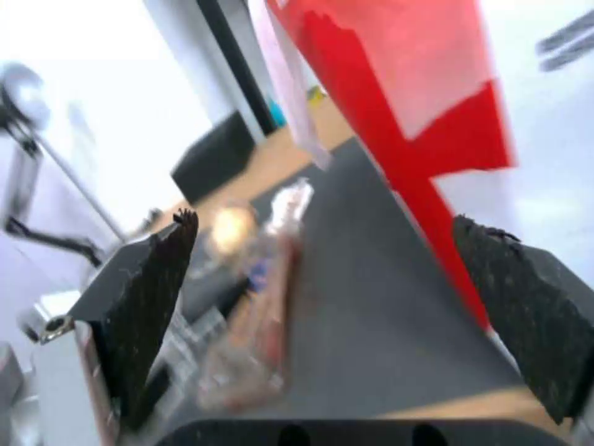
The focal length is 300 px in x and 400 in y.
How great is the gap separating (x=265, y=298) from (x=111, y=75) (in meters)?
0.785

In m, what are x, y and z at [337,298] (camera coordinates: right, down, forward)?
(0.045, 0.062, 0.341)

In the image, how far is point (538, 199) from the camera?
13.1cm

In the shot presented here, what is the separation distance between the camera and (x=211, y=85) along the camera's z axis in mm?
934

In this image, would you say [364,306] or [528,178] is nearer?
[528,178]

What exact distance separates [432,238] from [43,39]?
1066 mm

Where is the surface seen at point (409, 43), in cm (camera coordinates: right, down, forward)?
(4.9, -5.9, 13.1)

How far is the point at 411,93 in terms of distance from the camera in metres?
0.142

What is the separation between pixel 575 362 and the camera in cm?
7.0

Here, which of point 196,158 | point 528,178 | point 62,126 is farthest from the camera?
point 62,126

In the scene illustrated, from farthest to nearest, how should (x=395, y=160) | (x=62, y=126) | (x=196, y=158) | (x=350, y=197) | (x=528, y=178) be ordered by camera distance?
(x=62, y=126), (x=196, y=158), (x=350, y=197), (x=395, y=160), (x=528, y=178)

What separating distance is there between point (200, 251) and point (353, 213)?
34.6 centimetres

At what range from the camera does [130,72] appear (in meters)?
0.833

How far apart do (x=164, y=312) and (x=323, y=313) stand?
0.847 feet

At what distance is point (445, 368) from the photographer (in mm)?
235

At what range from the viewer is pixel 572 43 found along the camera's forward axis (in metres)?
0.105

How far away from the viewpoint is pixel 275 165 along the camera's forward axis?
67.6 cm

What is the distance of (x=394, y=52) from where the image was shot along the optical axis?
0.137m

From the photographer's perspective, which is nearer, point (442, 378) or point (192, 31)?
point (442, 378)

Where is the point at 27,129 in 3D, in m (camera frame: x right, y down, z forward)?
(-0.697, -0.184, 0.775)

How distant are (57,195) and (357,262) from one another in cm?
109.8

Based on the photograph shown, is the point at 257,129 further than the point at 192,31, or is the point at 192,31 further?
the point at 257,129

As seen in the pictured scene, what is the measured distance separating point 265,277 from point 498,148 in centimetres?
29.2
